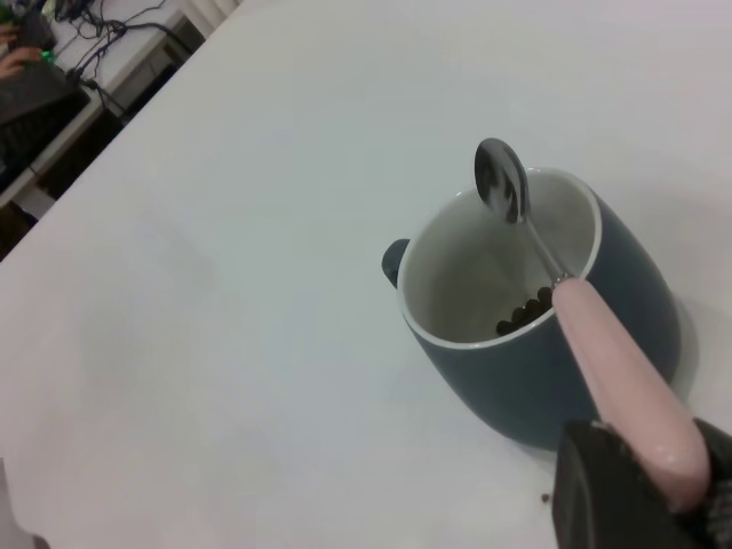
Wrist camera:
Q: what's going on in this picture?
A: a gripper holds a spoon with a pink handle over a dark blue-grey cup that has a few small dark pieces in it, on a white table.
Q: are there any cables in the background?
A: yes, at the top left
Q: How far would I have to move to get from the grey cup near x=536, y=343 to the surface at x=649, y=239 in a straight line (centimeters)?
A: Approximately 12.8 centimetres.
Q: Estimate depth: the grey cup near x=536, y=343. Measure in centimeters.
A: Approximately 21.8 centimetres.
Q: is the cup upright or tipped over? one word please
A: upright
